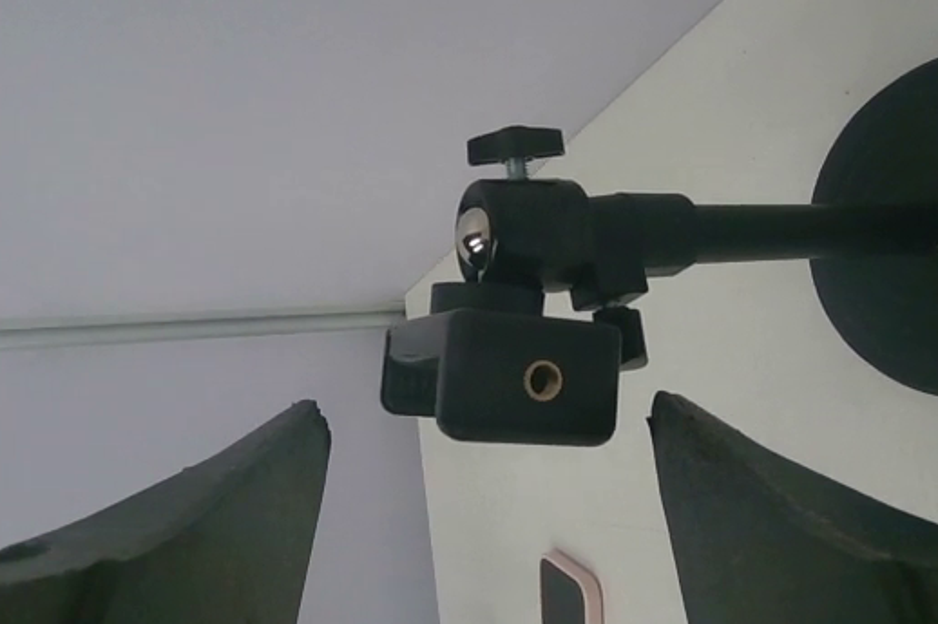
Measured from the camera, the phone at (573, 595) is 49.1 centimetres away.
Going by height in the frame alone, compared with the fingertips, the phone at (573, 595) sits lower.
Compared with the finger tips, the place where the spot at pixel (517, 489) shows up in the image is lower.
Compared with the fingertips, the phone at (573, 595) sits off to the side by 5.5 centimetres right.
